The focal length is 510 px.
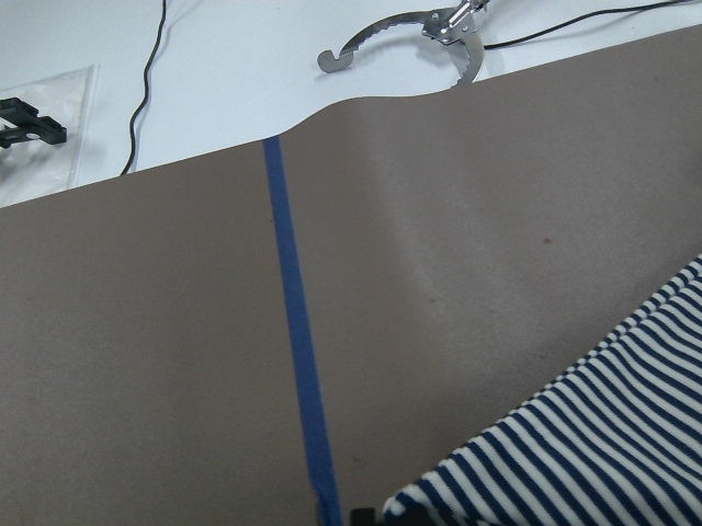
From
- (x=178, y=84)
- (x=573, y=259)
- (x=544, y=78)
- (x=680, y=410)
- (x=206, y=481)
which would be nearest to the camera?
(x=680, y=410)

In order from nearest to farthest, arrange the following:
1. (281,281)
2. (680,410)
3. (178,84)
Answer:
(680,410) → (281,281) → (178,84)

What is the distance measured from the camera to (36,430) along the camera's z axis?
0.23 m

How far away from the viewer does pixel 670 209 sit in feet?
0.77

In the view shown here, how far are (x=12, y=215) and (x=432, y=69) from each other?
0.36 m

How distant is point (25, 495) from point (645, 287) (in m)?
0.28

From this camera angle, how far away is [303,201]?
276mm

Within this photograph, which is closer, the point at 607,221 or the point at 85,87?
the point at 607,221

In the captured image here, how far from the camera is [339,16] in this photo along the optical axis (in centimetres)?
54.2

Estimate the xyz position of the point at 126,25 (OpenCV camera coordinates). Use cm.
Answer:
(-26.9, -28.7, 60.7)

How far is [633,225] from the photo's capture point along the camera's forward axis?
23.5 centimetres

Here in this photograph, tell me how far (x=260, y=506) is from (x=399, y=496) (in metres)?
0.07

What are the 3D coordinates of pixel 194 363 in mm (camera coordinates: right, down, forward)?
(-73, 45, 237)

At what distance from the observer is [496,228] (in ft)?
0.81

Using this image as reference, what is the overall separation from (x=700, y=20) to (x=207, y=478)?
21.35 inches

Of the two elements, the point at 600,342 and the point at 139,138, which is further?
the point at 139,138

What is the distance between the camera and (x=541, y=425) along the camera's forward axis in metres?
0.17

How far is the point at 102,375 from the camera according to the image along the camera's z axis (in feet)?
0.79

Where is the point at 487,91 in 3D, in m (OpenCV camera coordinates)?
(0.079, -0.101, 0.295)

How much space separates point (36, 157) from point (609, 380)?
0.54 metres

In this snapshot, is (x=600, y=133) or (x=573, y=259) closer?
(x=573, y=259)

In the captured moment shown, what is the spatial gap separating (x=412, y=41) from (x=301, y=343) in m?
0.38

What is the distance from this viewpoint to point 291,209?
27.4cm
